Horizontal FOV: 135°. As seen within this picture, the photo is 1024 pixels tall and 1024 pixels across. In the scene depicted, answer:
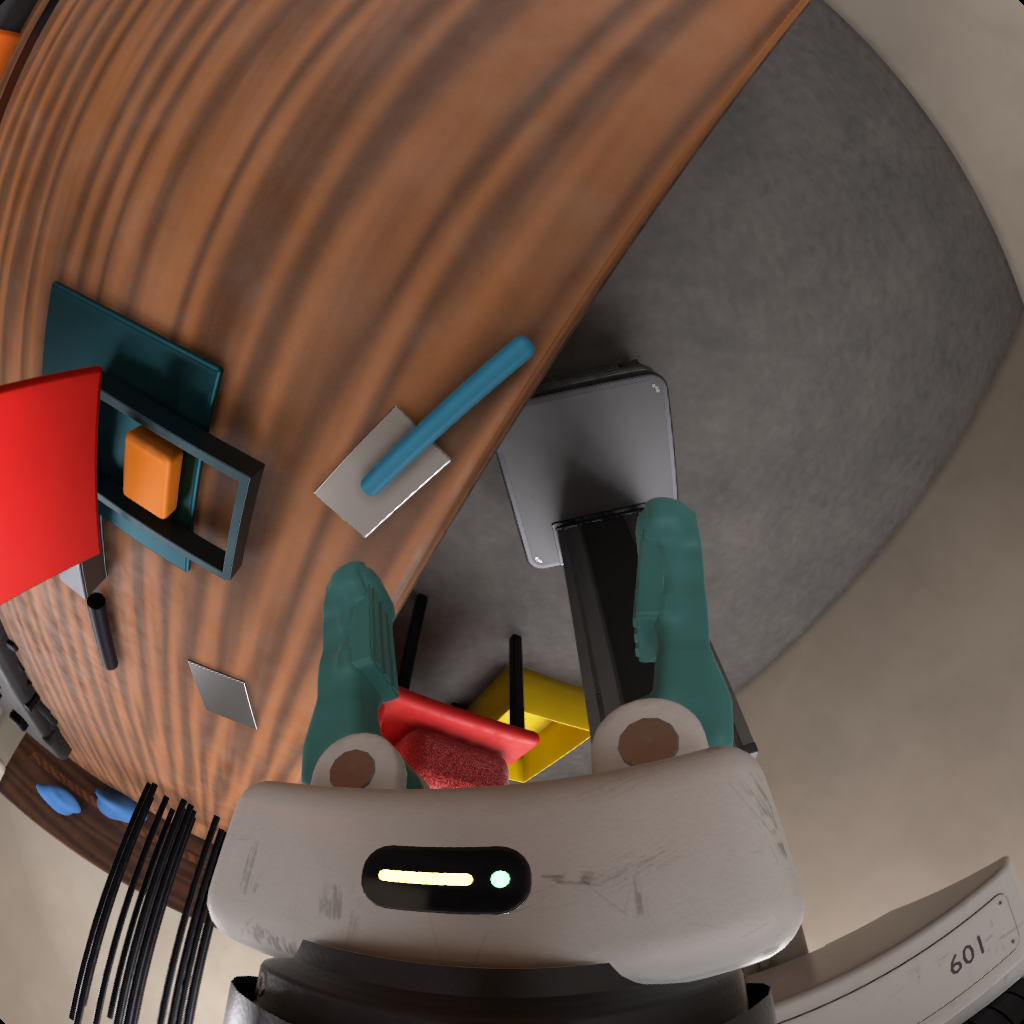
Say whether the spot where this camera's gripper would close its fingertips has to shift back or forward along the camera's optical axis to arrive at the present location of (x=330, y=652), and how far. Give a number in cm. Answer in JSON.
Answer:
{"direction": "back", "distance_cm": 2.7}

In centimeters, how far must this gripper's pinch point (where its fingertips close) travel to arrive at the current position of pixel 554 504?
89.6

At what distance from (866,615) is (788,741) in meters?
0.628

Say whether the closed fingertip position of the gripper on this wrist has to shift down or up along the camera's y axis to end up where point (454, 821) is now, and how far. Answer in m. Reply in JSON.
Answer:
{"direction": "down", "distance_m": 0.021}

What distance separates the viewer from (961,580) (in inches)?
38.75

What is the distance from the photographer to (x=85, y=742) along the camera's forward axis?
63.3 centimetres

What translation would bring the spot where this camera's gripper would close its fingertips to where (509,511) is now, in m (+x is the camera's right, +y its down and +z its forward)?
(-0.006, -0.016, 1.182)

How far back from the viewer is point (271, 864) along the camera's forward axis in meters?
0.035

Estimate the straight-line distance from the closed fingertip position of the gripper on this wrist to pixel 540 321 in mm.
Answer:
164

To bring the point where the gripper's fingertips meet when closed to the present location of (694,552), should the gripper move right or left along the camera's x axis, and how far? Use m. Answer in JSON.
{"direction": "right", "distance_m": 0.044}

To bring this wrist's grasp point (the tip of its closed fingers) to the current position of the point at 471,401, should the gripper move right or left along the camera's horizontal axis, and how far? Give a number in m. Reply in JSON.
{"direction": "left", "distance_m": 0.021}

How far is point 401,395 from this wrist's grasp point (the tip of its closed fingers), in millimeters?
167

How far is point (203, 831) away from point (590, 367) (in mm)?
1809

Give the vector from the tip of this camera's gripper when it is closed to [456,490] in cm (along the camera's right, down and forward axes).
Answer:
(-3.5, -2.8, 16.2)

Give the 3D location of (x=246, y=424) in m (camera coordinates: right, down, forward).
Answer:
(-0.182, -0.060, 0.255)

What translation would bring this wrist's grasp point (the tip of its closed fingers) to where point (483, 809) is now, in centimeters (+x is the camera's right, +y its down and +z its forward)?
(-0.2, 1.9, -8.1)

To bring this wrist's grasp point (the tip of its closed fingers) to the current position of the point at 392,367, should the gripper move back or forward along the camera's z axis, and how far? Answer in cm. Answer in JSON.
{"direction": "forward", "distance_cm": 11.9}

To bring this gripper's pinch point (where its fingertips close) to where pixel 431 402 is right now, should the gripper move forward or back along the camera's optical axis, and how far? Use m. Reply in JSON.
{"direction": "forward", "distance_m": 0.131}

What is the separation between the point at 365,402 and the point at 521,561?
1173mm

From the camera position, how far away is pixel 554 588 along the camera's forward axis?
145.5 centimetres
